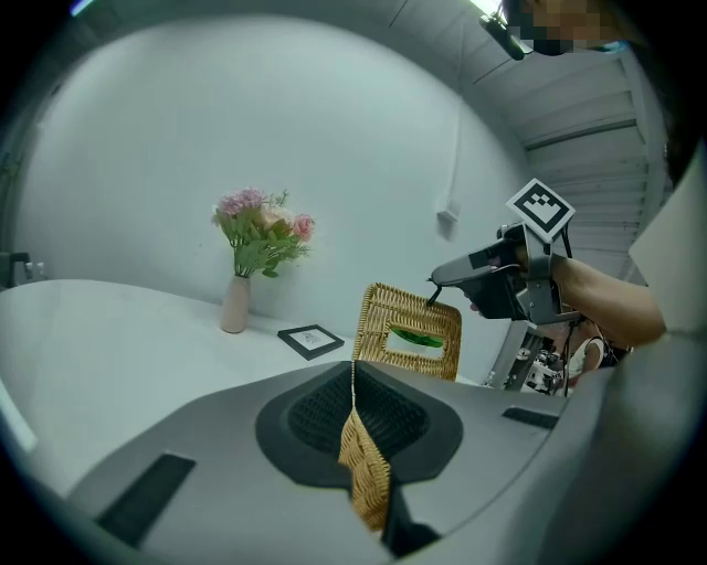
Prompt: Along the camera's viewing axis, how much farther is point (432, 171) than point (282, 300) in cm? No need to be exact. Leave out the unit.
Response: 11

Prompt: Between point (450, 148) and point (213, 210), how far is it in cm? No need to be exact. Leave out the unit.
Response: 97

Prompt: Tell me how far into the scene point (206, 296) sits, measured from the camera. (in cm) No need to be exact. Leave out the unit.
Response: 41

